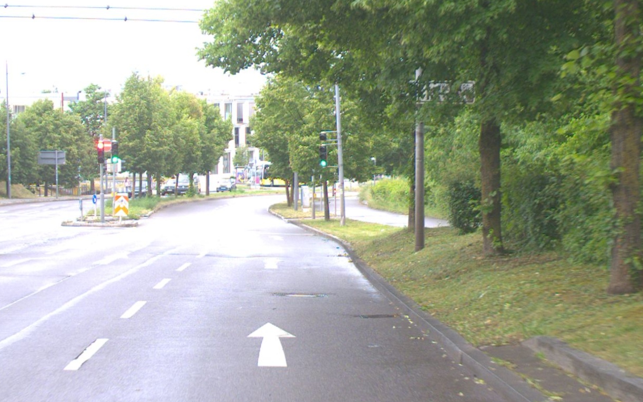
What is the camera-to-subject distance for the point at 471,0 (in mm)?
22354

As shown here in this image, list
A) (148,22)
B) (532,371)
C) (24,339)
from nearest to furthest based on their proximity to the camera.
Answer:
(532,371)
(24,339)
(148,22)

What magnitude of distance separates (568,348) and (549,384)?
118 cm

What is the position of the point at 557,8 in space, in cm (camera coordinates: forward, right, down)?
(2365, 309, -250)

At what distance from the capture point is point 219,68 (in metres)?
38.6

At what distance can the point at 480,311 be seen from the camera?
772 inches

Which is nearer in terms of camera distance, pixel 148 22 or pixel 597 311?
pixel 597 311

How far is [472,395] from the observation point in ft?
44.1

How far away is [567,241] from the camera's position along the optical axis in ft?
82.9

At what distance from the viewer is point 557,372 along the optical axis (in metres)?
13.9

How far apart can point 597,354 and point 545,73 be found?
10.1 metres

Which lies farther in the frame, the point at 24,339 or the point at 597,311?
the point at 24,339

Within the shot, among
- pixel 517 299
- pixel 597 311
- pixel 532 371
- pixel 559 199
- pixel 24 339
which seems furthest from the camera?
pixel 559 199

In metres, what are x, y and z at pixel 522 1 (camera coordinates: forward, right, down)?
(22.67, 2.52, -2.48)

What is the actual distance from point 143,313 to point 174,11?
22203 mm

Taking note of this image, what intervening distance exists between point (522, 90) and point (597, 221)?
92.3 inches

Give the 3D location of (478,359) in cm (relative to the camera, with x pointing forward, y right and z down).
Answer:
(1551, 135, 135)

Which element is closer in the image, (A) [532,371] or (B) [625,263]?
(A) [532,371]

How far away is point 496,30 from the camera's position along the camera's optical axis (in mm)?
22507

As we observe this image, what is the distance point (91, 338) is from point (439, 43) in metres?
6.82

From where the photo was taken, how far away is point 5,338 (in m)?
18.2

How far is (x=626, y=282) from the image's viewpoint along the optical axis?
18.5m

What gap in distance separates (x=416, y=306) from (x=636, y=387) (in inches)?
446
